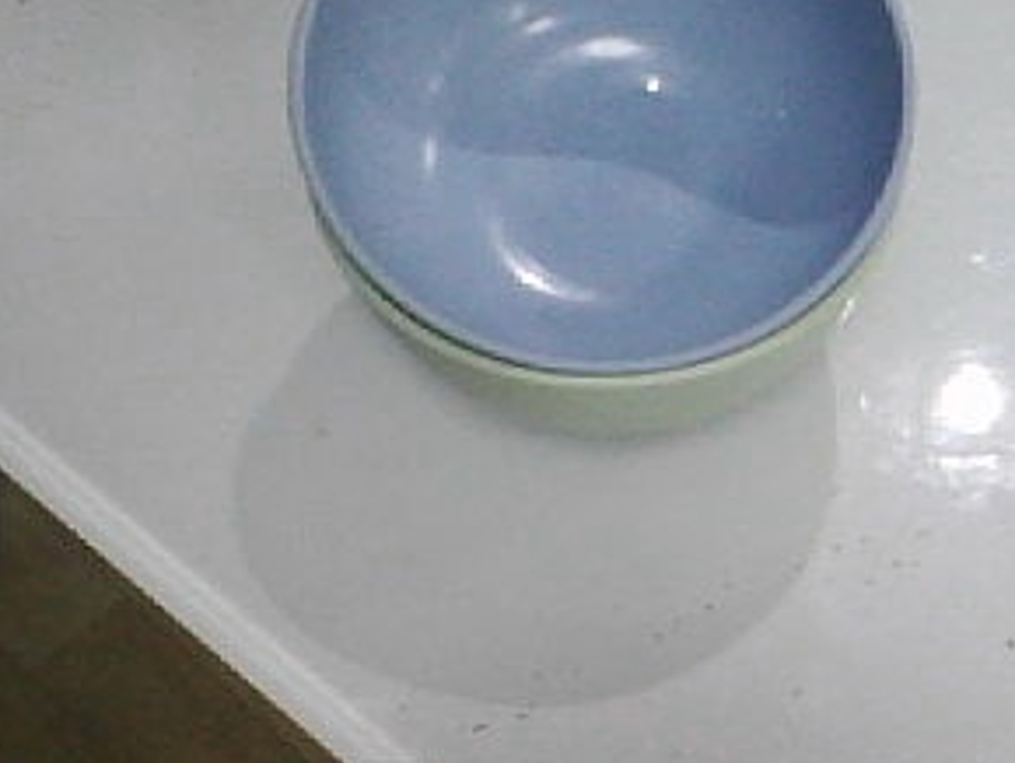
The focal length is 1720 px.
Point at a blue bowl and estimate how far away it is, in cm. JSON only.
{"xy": [600, 64], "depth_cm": 43.4}
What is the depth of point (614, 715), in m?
0.376
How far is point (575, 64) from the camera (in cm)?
43.2
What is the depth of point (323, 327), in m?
0.427
